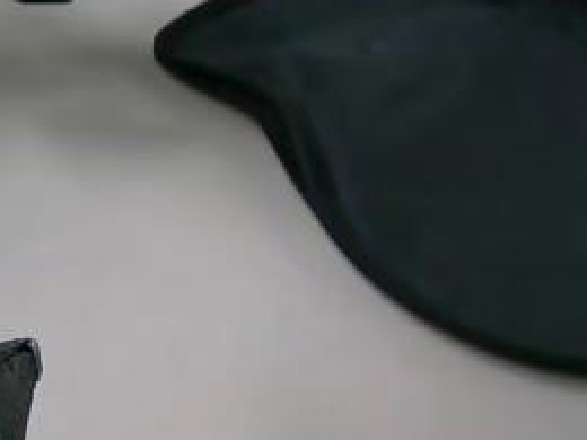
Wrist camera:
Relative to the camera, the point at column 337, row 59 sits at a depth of 0.358 m.
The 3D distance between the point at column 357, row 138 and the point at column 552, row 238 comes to 0.077 m.
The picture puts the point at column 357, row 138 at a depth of 0.321 m.
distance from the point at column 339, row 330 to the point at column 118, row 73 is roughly 0.164 m
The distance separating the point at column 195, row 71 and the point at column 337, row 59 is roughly 0.057 m.
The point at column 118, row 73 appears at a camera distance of 0.369 m.
